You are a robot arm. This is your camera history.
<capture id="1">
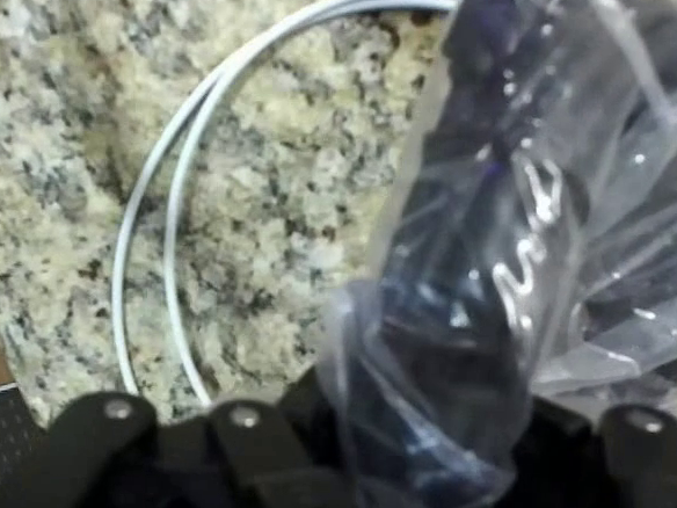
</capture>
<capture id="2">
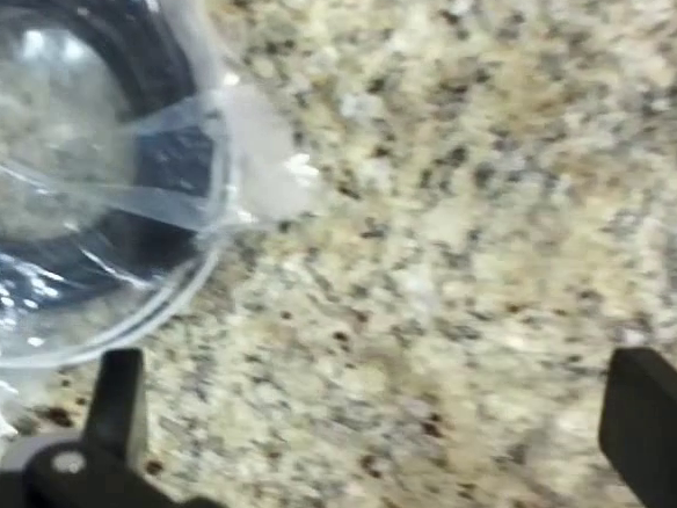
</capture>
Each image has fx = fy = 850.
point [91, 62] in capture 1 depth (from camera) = 9.1 inches.
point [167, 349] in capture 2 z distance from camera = 12.0 inches.
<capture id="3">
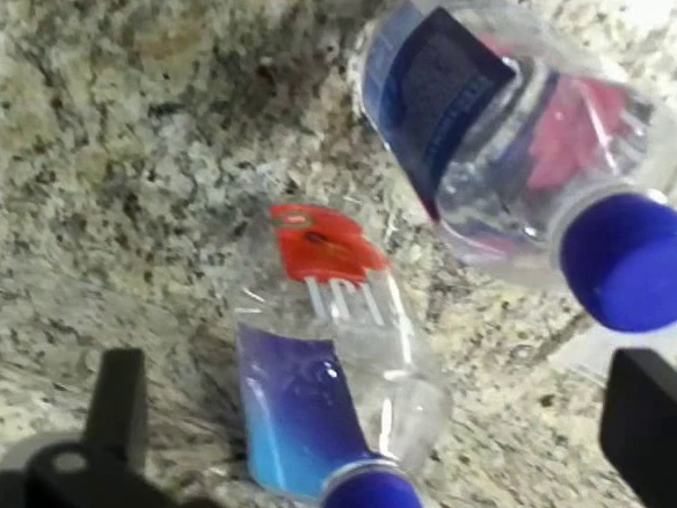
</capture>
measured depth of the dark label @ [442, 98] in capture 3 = 10.4 inches.
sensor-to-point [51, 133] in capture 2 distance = 10.9 inches.
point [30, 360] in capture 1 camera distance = 10.1 inches.
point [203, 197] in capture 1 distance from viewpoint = 9.5 inches.
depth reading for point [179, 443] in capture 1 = 4.6 inches.
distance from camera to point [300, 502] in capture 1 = 3.9 inches.
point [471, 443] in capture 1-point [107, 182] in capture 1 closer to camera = Point [471, 443] in capture 1.
